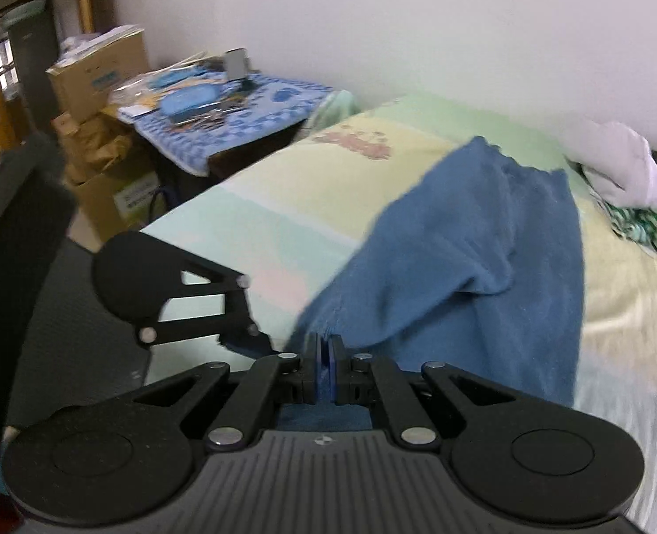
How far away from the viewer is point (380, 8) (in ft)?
1.942

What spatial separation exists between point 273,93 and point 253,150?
0.215 meters

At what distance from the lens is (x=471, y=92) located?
0.611 meters

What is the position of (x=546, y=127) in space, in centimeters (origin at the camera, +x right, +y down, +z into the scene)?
(46.6, -29.5, 54.3)

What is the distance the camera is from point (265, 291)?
11.30 inches

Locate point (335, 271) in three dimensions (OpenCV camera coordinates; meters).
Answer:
(0.006, 0.004, 0.302)

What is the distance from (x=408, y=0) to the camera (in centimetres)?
54.2

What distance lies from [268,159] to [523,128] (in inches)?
21.23

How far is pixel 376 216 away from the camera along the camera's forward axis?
1.181ft

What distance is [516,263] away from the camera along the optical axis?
0.950 ft

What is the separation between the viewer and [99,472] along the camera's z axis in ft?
0.129

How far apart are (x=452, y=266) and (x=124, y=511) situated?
26.9 cm

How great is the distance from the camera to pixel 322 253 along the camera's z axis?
1.046 ft

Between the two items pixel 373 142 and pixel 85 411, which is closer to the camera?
pixel 85 411

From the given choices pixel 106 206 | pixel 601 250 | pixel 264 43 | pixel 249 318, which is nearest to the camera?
pixel 249 318

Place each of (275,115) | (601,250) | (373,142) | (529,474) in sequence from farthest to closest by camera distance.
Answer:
(275,115), (373,142), (601,250), (529,474)

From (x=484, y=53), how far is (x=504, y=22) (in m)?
0.090

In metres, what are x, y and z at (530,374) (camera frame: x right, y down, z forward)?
(0.153, 0.082, 0.205)

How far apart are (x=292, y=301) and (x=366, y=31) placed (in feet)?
2.384

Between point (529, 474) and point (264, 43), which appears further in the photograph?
point (264, 43)

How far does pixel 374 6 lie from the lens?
59.5cm

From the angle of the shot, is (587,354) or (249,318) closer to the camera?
(249,318)

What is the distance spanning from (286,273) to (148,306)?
175mm
